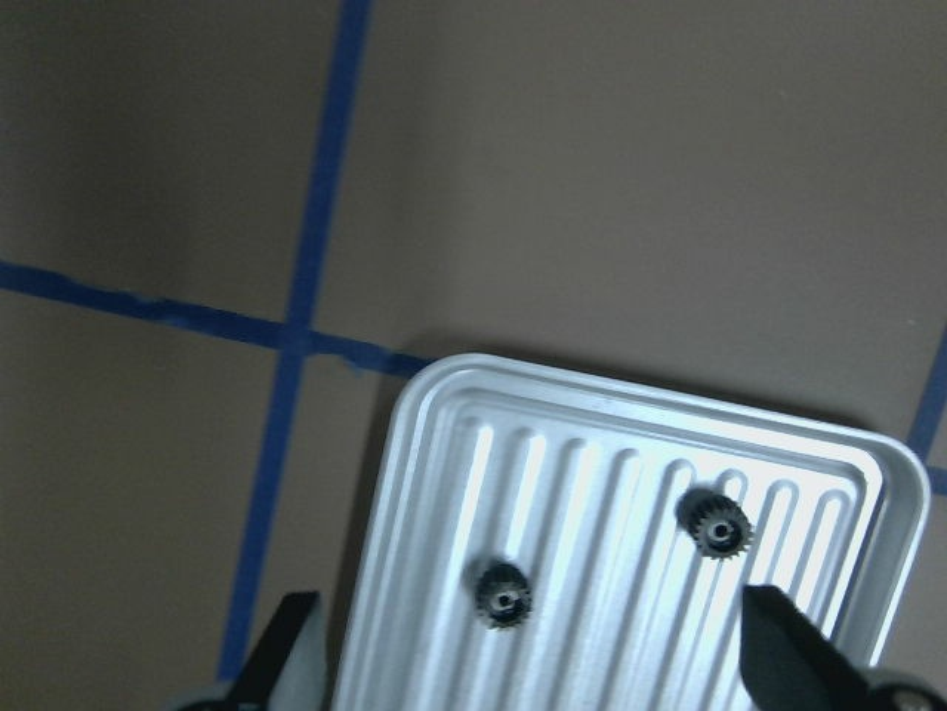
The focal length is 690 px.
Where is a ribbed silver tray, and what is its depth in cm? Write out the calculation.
Pixel: (607, 445)
Endpoints: (369, 524), (889, 629)
Apparent span = √((889 - 369)² + (629 - 524)²) = 530 px
True span ≈ 20.1 cm
Distance from the camera = focal length × true span / apparent span = 690 × 20.1 / 530 = 26.2 cm
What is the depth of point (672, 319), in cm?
24.7
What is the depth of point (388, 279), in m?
0.244
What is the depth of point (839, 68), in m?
0.235
